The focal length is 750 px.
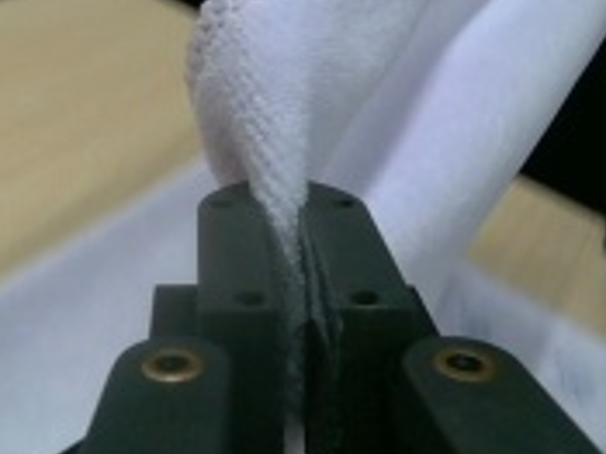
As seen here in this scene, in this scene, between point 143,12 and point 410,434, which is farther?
point 143,12

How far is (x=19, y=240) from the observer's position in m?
0.397

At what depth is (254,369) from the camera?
0.078 m

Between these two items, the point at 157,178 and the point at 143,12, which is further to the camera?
the point at 143,12

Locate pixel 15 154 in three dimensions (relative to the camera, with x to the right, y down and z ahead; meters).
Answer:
(-0.181, -0.046, 0.453)

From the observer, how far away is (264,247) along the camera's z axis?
90mm

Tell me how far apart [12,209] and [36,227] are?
1.9cm

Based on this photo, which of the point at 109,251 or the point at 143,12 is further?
the point at 143,12

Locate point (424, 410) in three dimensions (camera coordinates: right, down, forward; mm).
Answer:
(10, 16, 67)

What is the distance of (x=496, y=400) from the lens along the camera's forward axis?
0.068 metres

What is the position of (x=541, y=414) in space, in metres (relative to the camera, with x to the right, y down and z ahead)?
(0.020, 0.016, 0.066)

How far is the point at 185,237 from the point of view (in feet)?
1.441

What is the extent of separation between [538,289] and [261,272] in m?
0.442

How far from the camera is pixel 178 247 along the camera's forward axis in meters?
0.430

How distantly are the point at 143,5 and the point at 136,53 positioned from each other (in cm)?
9.7

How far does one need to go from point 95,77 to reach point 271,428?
1.678 feet

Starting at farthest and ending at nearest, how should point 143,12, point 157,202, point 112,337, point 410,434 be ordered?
point 143,12
point 157,202
point 112,337
point 410,434

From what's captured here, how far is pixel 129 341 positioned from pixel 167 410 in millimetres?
314

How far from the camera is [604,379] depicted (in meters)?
0.443

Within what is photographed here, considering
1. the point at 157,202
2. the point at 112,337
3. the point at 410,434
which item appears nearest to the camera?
the point at 410,434

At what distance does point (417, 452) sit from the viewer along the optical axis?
68 millimetres

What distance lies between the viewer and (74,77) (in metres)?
0.540

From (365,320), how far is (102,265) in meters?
0.344
